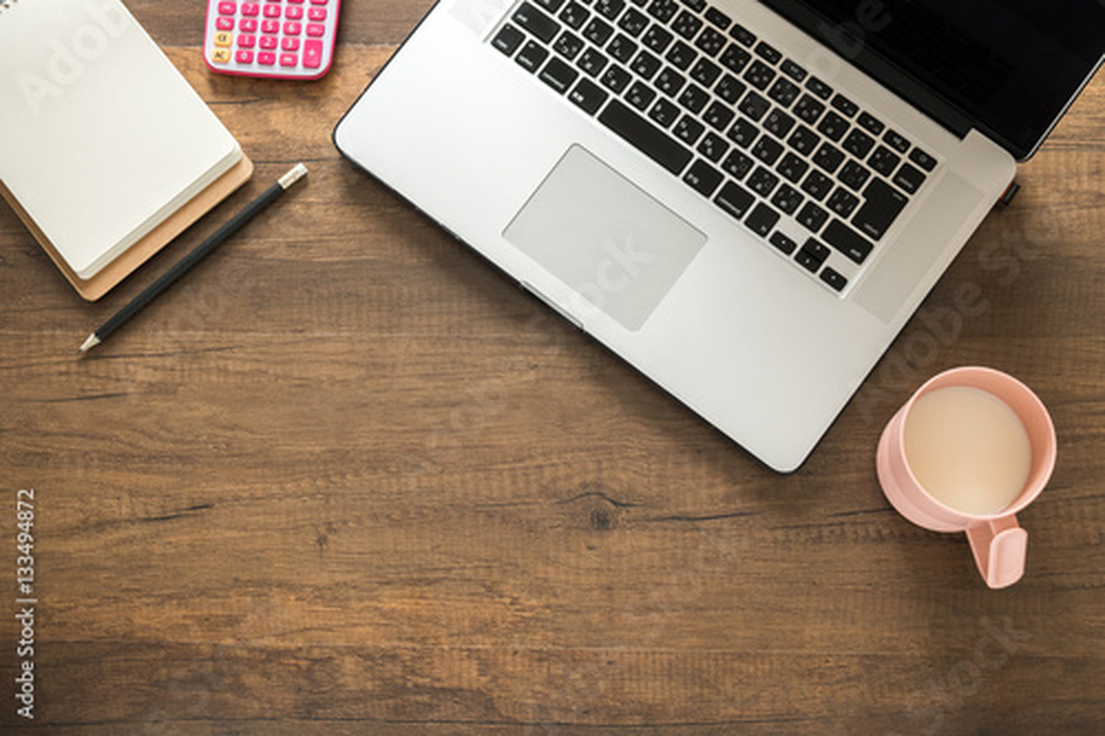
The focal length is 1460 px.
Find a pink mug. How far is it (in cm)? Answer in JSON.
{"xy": [944, 518], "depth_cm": 88.7}
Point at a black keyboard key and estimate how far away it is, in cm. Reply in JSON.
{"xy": [646, 135], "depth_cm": 93.0}
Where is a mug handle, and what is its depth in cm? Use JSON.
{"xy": [1000, 551], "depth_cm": 87.3}
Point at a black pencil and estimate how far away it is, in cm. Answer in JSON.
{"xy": [195, 257], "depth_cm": 95.5}
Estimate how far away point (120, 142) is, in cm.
95.4
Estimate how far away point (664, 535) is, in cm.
93.4
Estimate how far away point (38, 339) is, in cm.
95.9
